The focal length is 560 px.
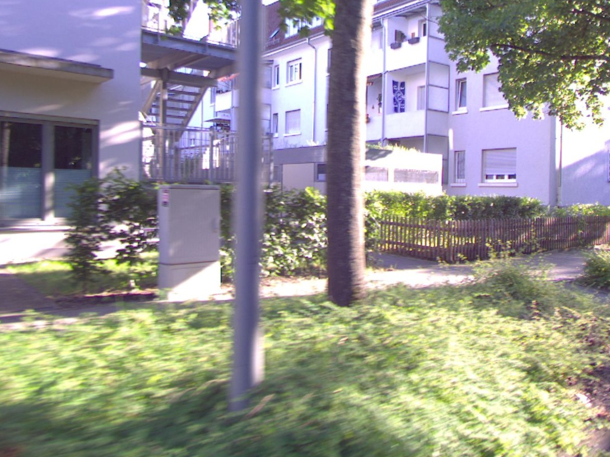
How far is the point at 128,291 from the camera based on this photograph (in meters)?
7.39

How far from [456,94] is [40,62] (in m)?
18.8

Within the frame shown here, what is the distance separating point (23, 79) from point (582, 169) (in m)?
20.1

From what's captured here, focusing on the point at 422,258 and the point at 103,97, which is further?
the point at 422,258

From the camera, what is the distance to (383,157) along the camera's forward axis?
50.2ft

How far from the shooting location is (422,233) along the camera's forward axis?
1184 centimetres

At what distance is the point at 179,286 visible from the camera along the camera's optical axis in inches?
283

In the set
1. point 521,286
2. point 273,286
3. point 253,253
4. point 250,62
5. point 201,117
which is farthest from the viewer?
point 201,117

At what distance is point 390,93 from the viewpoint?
25.7 meters

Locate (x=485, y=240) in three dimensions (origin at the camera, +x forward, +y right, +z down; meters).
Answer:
(11.94, 3.90, 0.25)

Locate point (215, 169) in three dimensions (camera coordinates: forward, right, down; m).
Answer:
(14.77, -2.36, -1.51)

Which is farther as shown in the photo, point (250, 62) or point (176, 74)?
point (176, 74)

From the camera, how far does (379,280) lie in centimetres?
882

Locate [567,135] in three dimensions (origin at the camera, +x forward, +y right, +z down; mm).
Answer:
(21033, 10116, -3460)

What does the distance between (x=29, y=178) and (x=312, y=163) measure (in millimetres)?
7007

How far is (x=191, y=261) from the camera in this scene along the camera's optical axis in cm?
730

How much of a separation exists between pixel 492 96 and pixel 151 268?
18.9 meters

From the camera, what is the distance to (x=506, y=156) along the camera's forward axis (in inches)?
880

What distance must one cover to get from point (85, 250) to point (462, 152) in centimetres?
1790

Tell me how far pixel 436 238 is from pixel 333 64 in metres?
7.71

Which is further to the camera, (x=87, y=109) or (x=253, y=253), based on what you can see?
(x=87, y=109)

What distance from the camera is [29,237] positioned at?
987cm

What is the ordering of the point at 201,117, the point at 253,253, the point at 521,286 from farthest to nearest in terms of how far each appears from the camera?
the point at 201,117, the point at 253,253, the point at 521,286
